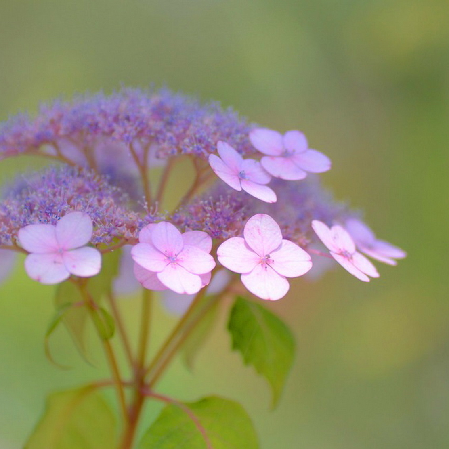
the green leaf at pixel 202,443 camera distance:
0.242 meters
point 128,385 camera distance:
0.264 meters
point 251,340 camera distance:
0.267 meters
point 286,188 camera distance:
0.267 meters
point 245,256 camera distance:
0.219 meters
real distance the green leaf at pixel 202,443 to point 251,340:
0.038 meters
